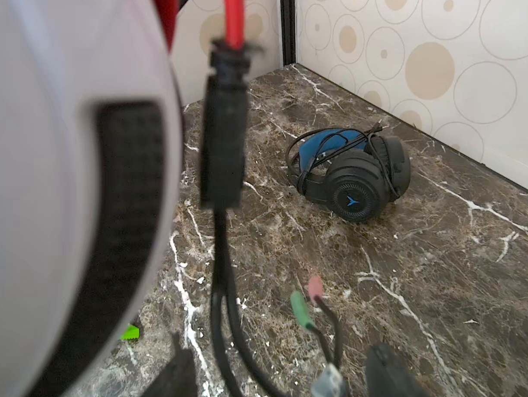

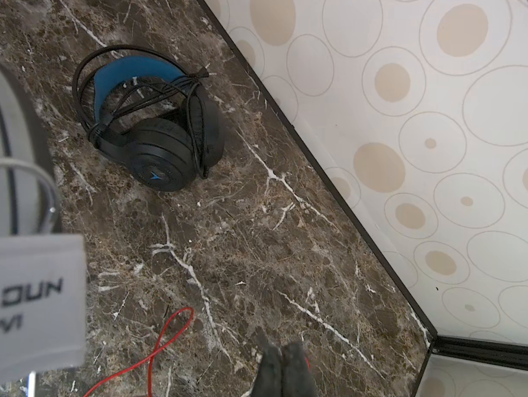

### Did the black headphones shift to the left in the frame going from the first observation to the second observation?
Yes.

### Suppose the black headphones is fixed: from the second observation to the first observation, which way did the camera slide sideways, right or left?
Left.

